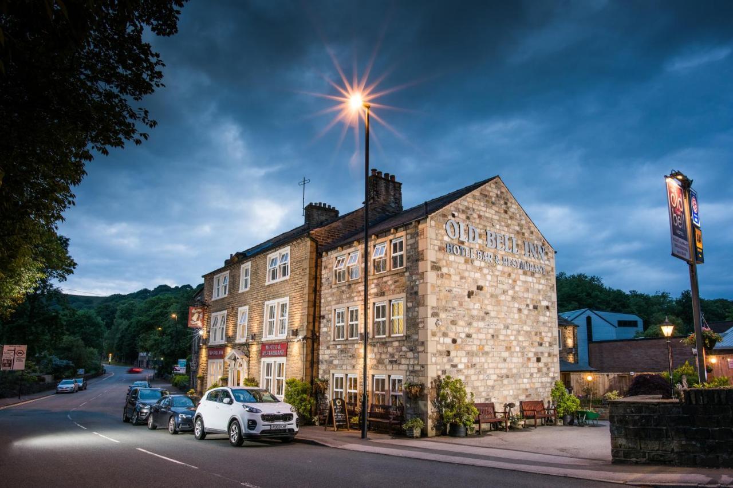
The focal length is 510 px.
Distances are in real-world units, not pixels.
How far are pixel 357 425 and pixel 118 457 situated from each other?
9.16m

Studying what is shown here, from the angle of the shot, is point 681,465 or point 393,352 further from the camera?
point 393,352

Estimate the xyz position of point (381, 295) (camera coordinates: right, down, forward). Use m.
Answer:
(0.60, 2.02, 19.88)

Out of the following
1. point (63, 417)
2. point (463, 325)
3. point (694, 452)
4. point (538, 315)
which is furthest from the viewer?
point (63, 417)

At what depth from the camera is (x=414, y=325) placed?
17922 mm

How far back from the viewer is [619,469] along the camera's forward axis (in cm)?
970

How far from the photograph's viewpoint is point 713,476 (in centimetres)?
839

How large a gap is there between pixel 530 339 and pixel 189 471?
15339 millimetres

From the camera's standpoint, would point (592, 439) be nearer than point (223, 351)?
Yes

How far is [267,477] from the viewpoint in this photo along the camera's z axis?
9.34 meters

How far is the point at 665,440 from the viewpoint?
382 inches

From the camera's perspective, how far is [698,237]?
11828mm

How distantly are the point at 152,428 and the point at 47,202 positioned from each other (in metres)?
10.9

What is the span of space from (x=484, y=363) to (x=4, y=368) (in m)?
33.0

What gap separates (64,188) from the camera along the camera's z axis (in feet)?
42.4

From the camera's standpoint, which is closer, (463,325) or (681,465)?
(681,465)

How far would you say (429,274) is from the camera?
17.8m

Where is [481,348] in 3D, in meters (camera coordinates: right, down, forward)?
(4.37, 3.96, 19.12)

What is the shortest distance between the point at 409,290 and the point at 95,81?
11838 mm

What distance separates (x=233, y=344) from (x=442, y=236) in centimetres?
1672

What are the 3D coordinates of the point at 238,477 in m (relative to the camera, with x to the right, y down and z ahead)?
(-2.37, 4.33, 9.35)

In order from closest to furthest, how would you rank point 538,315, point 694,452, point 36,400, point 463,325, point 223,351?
point 694,452, point 463,325, point 538,315, point 223,351, point 36,400

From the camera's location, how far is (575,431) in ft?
59.7
